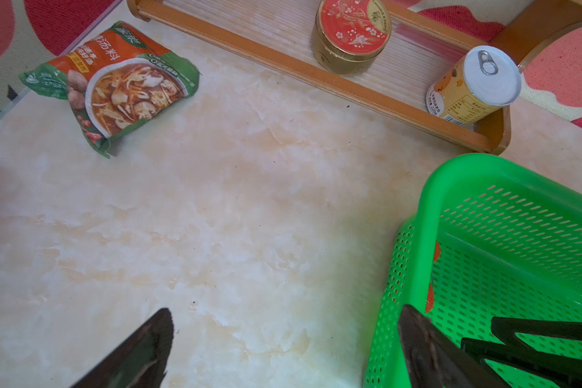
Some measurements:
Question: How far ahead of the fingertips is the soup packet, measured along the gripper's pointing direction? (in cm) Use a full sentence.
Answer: In the pointing direction, the distance still to close between the jaws and the soup packet is 21.4 cm.

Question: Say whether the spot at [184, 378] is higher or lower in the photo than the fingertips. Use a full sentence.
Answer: The spot at [184, 378] is lower in the photo.

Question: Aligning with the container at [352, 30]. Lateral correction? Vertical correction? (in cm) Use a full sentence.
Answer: The end effector points straight at the container at [352, 30] after shifting 8.8 cm to the right and 12.1 cm up.

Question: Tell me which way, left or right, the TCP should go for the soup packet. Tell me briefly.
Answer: The soup packet is positioned to the gripper's left.

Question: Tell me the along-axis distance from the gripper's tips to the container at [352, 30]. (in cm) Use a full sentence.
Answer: Only counting the approach direction, the container at [352, 30] is forward of the fingertip plane by 28.1 cm.

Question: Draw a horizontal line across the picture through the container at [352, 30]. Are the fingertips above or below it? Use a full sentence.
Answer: In the picture, the fingertips are below the container at [352, 30].

